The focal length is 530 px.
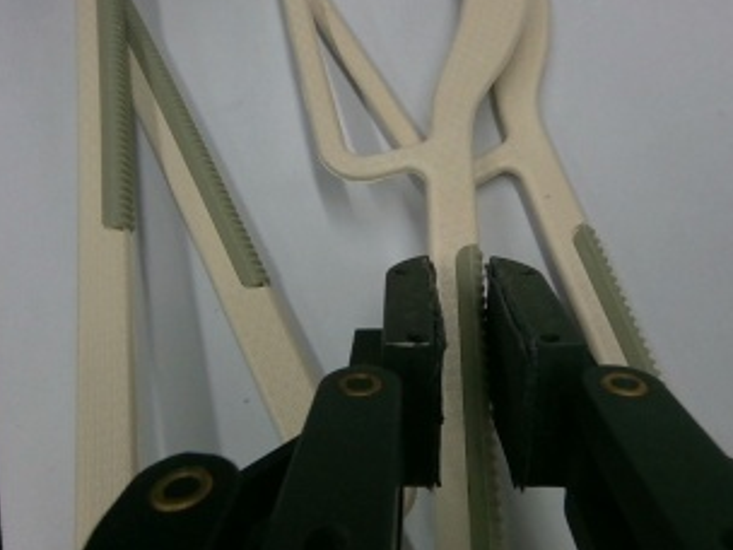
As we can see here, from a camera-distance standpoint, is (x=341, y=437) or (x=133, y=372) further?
(x=133, y=372)

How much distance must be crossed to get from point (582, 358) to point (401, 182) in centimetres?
7.7

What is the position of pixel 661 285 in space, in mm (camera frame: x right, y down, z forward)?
(71, 3, 119)

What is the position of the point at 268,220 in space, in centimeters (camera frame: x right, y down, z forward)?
(-2.4, -1.4, 13.6)

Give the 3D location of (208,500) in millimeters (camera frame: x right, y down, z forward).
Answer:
(-16, 23, 56)

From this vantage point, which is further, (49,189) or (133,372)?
(49,189)

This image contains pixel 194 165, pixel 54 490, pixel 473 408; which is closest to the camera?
pixel 473 408

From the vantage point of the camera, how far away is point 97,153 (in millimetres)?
118

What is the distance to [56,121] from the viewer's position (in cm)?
15.3

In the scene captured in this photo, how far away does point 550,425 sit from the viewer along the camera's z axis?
0.07m

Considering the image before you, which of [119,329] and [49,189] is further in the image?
[49,189]

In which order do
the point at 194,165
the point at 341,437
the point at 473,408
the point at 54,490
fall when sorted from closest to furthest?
the point at 341,437 → the point at 473,408 → the point at 54,490 → the point at 194,165

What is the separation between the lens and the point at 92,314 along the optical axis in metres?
0.10

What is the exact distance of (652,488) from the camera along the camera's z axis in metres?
0.05

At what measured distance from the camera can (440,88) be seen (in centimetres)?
12.0

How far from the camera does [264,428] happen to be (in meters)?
0.12

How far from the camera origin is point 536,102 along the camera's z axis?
138mm

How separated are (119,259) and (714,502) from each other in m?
0.10

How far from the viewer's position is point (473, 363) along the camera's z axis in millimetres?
90

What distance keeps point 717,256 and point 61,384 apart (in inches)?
6.20

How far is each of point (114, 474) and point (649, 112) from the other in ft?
0.49

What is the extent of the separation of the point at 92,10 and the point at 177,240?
77mm

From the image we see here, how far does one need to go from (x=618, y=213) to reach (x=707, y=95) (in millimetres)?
47
